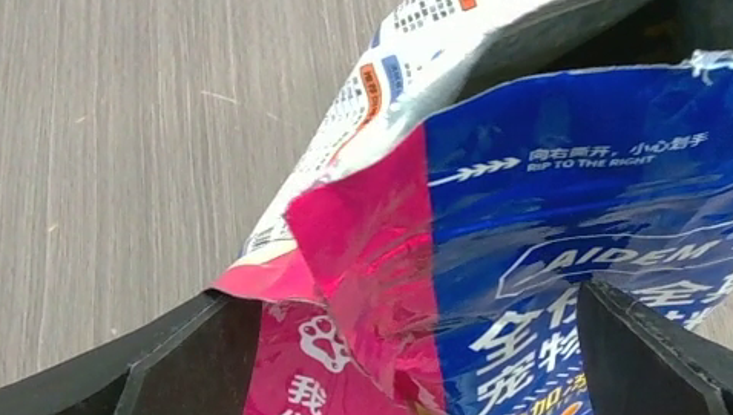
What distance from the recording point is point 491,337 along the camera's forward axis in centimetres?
15.3

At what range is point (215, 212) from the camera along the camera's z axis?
1.458 ft

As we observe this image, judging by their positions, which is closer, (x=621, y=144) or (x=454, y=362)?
(x=621, y=144)

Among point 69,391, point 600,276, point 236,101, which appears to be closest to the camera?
point 69,391

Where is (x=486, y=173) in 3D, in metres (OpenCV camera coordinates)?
(0.021, -0.006, 0.116)

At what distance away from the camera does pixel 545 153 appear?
11.6 cm

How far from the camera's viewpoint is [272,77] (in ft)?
1.586

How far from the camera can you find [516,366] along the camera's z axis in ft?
0.548

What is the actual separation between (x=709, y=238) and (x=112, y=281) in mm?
371

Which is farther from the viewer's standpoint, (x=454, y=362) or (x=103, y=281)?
(x=103, y=281)

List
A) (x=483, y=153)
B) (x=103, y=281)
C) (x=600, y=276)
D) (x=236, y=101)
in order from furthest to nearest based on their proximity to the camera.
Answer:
1. (x=236, y=101)
2. (x=103, y=281)
3. (x=600, y=276)
4. (x=483, y=153)

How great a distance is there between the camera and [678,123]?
0.120 metres

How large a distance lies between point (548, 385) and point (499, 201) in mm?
85

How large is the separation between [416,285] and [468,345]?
0.097ft

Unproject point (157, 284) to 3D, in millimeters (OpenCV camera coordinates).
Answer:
(-130, 48, 429)

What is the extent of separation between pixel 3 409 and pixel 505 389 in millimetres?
125

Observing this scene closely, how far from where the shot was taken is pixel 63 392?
86 mm

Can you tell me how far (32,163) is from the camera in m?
0.472

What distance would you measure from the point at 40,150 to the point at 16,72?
0.072 meters

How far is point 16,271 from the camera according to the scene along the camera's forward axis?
1.448 feet

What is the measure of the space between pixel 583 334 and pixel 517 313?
0.62 inches

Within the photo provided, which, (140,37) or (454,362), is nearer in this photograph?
(454,362)

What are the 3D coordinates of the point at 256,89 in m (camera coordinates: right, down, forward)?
(-0.076, -0.084, 0.481)
